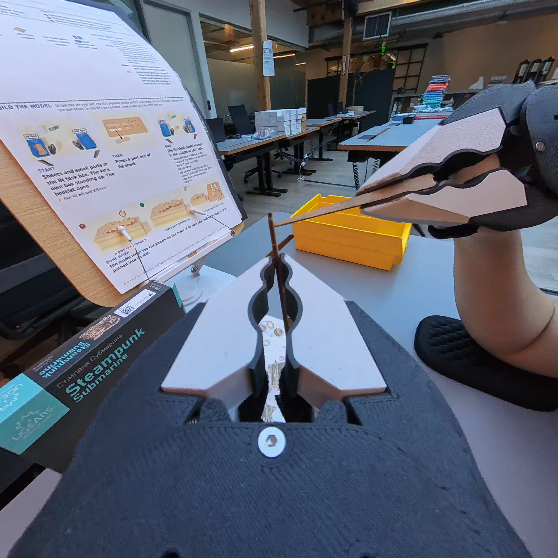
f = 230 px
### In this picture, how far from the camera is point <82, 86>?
0.314 m

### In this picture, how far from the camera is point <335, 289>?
0.544 m

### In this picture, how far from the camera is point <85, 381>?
0.232 m

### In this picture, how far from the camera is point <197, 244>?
0.435 m

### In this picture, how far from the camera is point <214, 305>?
0.094 m

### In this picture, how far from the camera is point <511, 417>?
0.317 m

